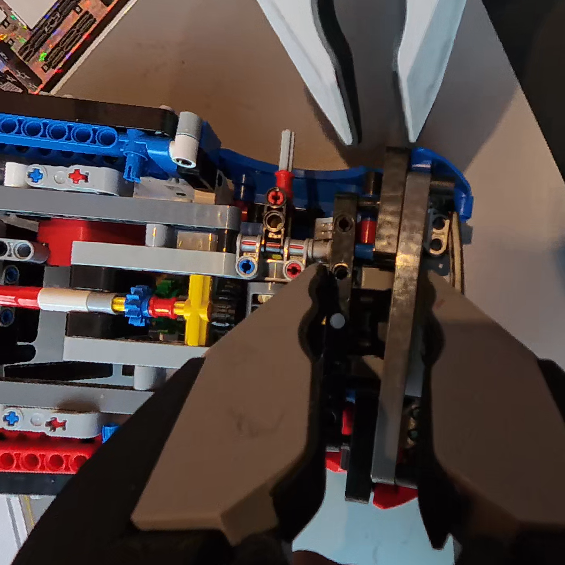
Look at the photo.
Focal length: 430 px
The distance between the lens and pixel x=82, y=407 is 0.155 metres.
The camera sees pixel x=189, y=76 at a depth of 0.235 metres.
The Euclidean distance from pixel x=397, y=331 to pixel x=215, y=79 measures 0.165 metres.
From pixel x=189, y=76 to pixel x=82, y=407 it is 0.164 metres.
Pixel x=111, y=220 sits 0.161 metres from the camera.
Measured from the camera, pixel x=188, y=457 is 0.076 metres away.
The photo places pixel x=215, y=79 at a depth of 0.230 metres.
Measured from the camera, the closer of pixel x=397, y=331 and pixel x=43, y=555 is pixel x=43, y=555.
